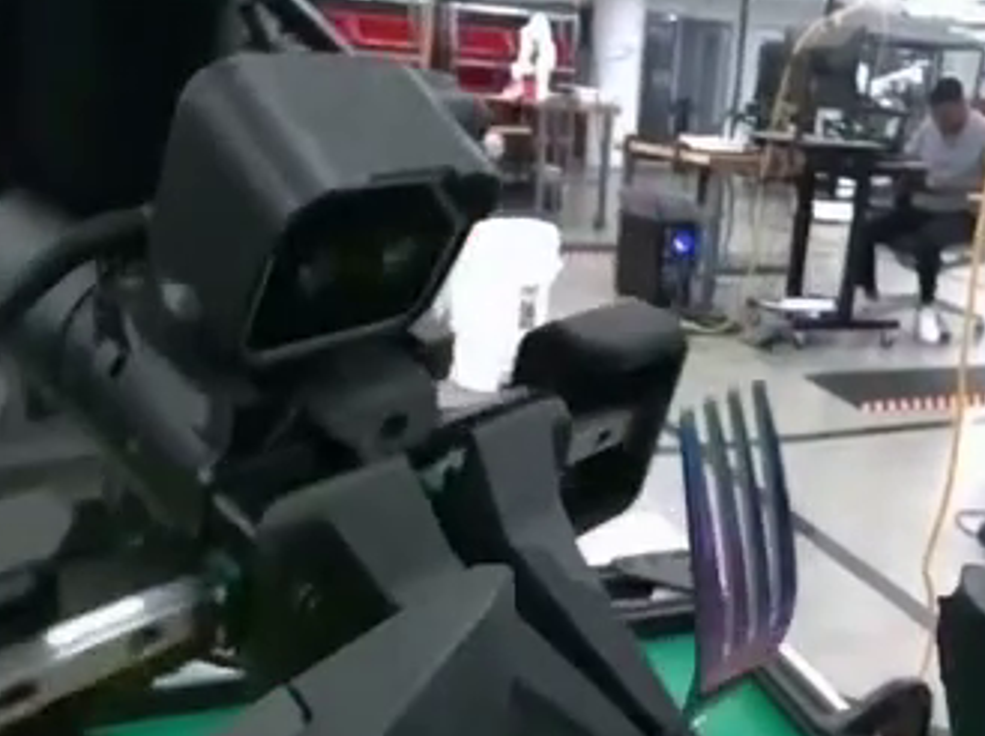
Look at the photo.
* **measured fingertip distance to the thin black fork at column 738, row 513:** 44 millimetres
